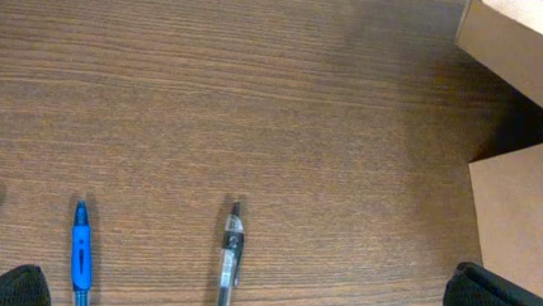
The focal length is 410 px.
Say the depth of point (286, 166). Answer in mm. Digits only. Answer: 310
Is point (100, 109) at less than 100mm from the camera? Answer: no
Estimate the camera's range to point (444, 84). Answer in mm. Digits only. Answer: 353
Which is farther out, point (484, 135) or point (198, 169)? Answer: point (484, 135)
